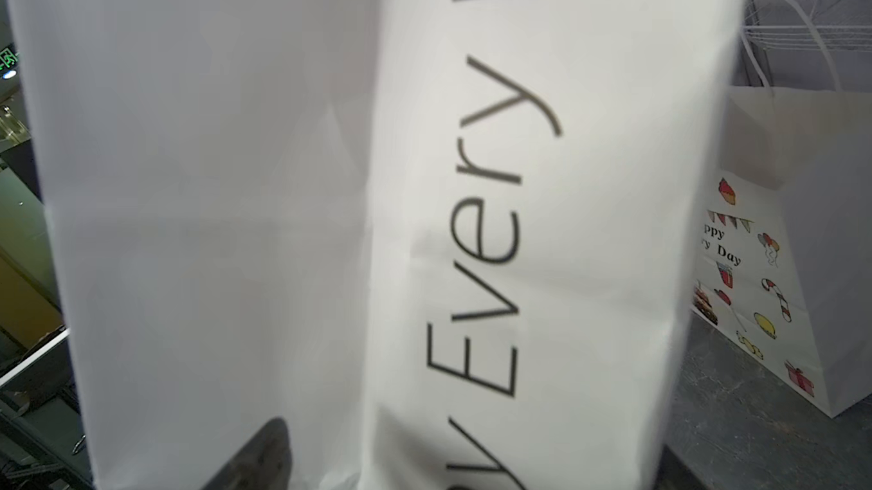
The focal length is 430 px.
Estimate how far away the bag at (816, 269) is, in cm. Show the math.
True size ≈ 30.7 cm
Edges: (808, 91), (824, 411)
Size in pixels = √((824 - 808)² + (411 - 91)²) = 320 px
Depth = focal length × true size / size in pixels = 430 × 30.7 / 320 = 41.3 cm
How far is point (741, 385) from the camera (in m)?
0.51
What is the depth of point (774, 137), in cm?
49.9
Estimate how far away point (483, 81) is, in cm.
6.8
